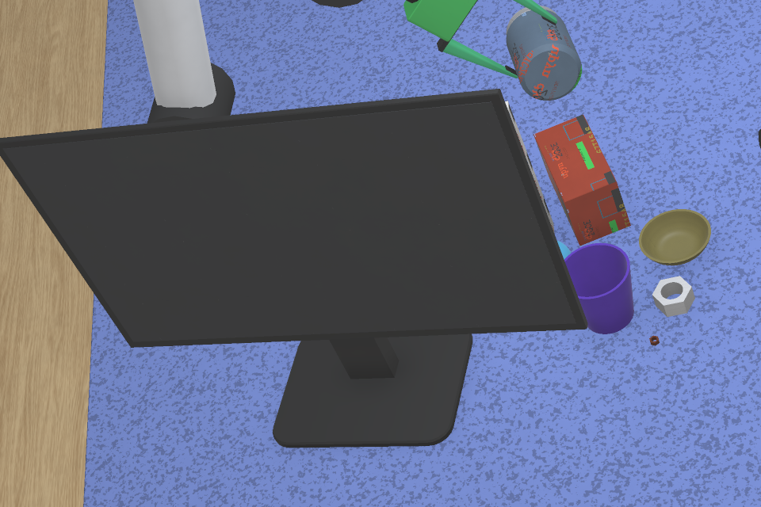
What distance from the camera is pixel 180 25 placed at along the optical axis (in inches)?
79.88

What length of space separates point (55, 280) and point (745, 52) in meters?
1.94

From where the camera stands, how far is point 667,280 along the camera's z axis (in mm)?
1861

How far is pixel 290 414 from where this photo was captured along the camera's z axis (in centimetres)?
192.6

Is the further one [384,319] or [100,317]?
[100,317]

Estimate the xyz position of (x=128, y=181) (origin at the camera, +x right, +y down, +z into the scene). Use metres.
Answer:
(-0.262, -0.075, 1.729)

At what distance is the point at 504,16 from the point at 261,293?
2.233 feet

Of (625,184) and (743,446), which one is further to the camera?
(625,184)

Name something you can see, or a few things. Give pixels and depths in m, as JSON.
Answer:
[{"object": "cup", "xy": [599, 279], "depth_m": 1.885}, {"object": "nut", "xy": [677, 303], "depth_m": 1.836}]

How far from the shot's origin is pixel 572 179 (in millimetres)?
1936

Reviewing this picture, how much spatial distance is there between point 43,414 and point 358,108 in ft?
6.41

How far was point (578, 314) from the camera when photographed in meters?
1.74

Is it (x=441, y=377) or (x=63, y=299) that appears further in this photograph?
(x=63, y=299)

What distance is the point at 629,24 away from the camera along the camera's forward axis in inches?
87.07

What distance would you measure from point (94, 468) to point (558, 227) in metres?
0.62

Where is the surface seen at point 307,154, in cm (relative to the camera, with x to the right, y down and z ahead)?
(-7.1, -9.7, 163.8)

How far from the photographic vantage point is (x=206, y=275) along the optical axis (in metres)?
1.82

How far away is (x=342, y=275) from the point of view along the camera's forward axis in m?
1.77
